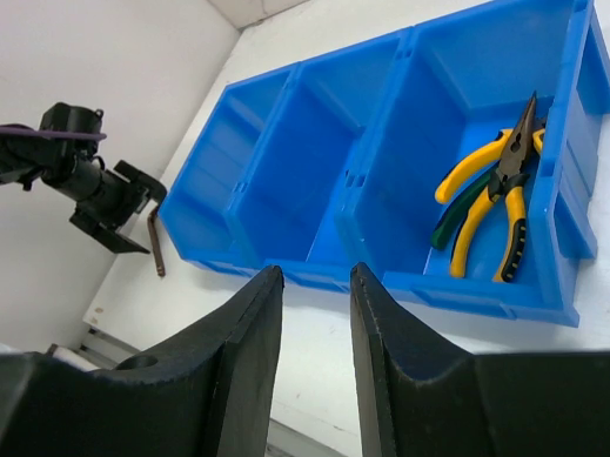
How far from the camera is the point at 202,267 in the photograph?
0.609 metres

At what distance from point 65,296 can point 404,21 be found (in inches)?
28.22

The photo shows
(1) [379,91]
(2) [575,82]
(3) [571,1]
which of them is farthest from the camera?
(1) [379,91]

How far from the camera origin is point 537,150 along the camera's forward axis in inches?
14.27

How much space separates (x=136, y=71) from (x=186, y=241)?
1.564 ft

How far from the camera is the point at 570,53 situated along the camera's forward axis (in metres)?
0.288

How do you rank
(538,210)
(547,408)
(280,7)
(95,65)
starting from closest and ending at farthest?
(547,408) → (538,210) → (95,65) → (280,7)

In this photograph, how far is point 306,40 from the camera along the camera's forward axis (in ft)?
2.645

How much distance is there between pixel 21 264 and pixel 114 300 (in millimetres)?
158

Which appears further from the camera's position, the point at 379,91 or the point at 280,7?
the point at 280,7

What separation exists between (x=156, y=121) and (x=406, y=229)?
69.1 cm

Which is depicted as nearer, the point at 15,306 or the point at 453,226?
the point at 453,226

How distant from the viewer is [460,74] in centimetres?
42.9

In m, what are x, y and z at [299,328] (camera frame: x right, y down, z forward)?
(-0.005, 0.103, 0.485)

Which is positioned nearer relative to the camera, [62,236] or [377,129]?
[377,129]

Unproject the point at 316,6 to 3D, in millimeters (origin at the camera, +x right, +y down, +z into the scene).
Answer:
(22, -414, 850)

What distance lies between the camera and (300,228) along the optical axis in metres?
0.518

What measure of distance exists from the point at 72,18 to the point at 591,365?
0.975 m

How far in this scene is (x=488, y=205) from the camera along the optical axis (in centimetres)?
37.1

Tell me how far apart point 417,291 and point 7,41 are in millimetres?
778

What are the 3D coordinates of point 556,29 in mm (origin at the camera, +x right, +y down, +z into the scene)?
(198, -156, 347)

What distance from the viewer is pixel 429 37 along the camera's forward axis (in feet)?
1.332

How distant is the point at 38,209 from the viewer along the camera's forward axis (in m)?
0.797
